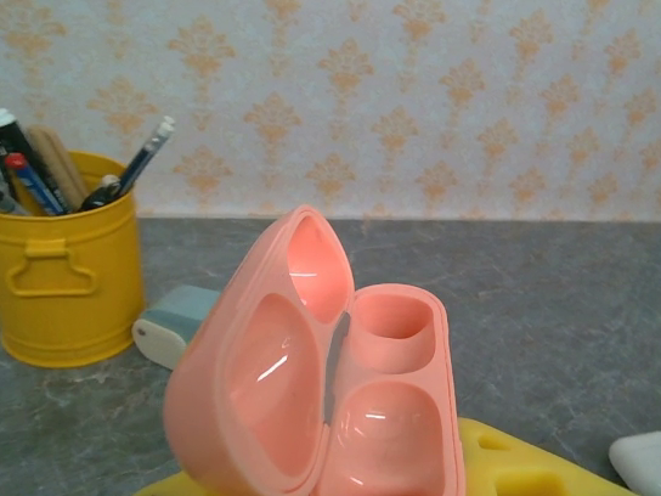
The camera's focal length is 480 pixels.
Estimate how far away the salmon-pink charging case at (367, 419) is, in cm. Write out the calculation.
Actual size ~ 4.0 cm
Opposite edges: (209, 316), (465, 483)
Size in pixels = sqrt((465 - 209)**2 + (483 - 316)**2) = 306 px
Distance = focal length * actual size / size in pixels = 480 * 4.0 / 306 = 6.3 cm
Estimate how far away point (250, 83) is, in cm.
48.3
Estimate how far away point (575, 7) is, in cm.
54.7
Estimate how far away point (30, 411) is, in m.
0.286
